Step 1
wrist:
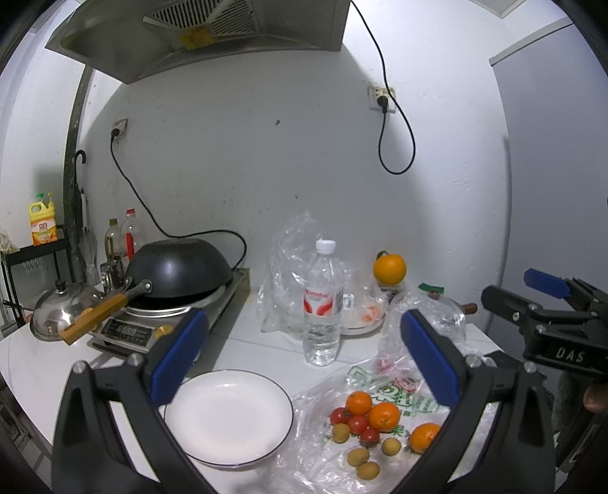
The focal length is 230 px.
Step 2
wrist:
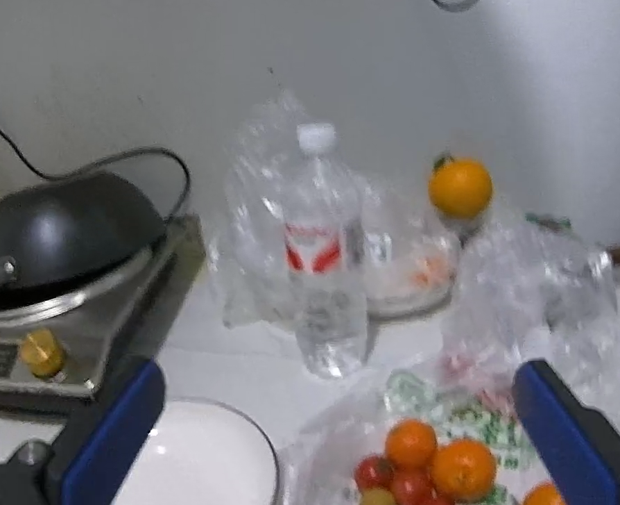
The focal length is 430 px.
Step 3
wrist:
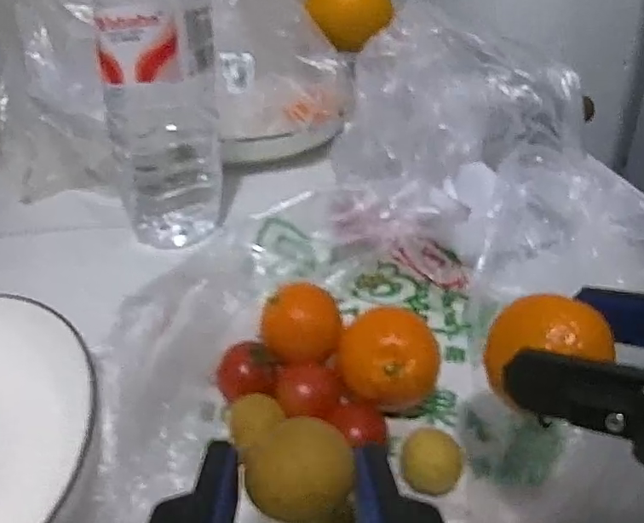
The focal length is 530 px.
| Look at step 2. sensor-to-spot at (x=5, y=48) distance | 59.2 centimetres |
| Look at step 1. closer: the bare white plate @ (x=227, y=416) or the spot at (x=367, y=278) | The bare white plate @ (x=227, y=416) |
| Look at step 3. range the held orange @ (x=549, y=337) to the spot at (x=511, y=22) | 68.1 centimetres |
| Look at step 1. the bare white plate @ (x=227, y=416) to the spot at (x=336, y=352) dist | 23.2 centimetres |
